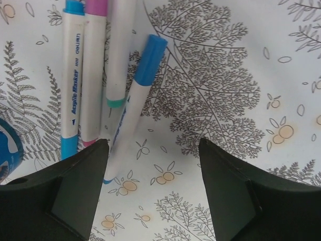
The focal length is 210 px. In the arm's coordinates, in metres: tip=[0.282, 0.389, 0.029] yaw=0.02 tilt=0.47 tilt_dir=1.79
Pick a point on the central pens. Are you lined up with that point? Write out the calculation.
Central pens: at (99, 67)
Going straight down, the gripper lands at: (154, 136)
Offset right in the image ≈ -0.035 m
Offset up in the image ≈ 0.053 m
Image right, in the arm's axes = (cos(yaw), sin(yaw)) = (cos(0.02), sin(0.02)) = (1.000, 0.020)
Image up, in the arm's axes = (-sin(yaw), cos(yaw)) = (-0.020, 1.000)
Move = offset right · image right + offset up · image up = -0.035 · (1.000, 0.020) + 0.053 · (-0.020, 1.000) = (-0.036, 0.052) m
Target = tip + move = (0.282, 0.389) + (-0.036, 0.052) = (0.246, 0.441) m
Length of the move = √((-0.036)² + 0.052²) = 0.063 m
Lined up (within 0.02 m)? 0.063 ≥ 0.02, so no
